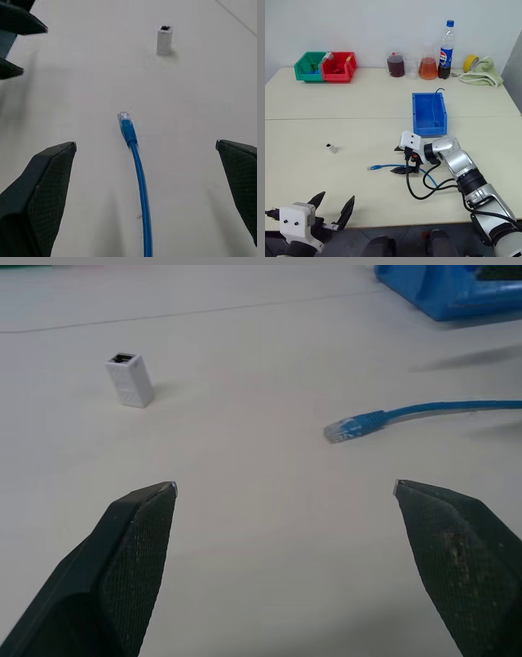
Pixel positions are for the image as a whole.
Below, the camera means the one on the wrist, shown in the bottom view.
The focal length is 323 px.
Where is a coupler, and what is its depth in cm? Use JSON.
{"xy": [130, 379], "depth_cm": 21.9}
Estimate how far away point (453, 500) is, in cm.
7.6
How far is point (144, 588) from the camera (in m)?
0.074
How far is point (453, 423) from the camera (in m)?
0.208
